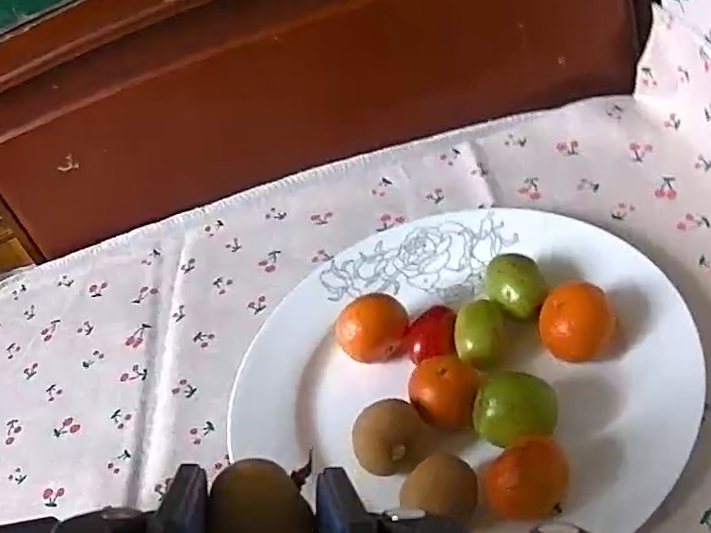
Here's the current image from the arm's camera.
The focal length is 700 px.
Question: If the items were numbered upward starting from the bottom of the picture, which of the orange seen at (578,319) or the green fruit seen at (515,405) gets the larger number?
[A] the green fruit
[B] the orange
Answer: B

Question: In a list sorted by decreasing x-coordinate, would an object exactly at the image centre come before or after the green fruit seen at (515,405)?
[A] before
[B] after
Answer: B

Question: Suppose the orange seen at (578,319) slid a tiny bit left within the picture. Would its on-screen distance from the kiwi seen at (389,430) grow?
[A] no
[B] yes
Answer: A

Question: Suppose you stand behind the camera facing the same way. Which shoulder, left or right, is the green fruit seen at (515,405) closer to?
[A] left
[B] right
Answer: B

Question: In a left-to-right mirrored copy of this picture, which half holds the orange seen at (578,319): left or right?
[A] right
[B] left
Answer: B

